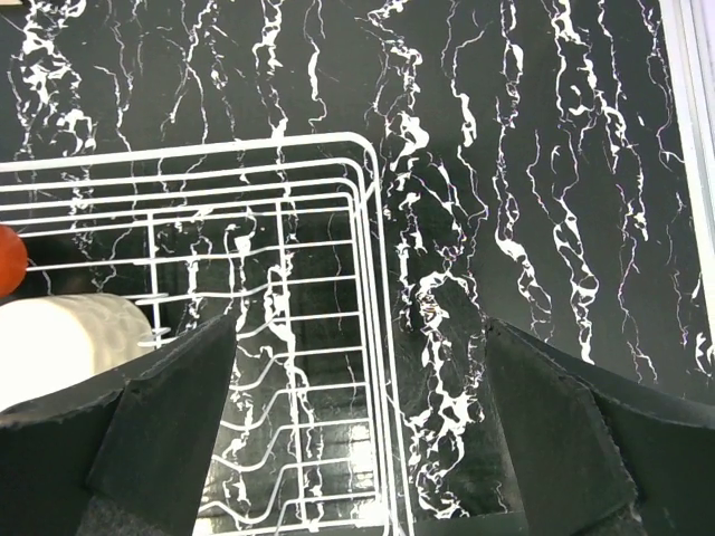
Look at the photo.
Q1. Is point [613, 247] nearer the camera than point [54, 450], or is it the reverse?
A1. point [54, 450]

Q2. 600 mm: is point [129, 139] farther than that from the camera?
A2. no

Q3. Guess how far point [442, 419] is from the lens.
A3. approx. 386 mm

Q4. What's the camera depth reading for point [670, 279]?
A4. approx. 403 mm

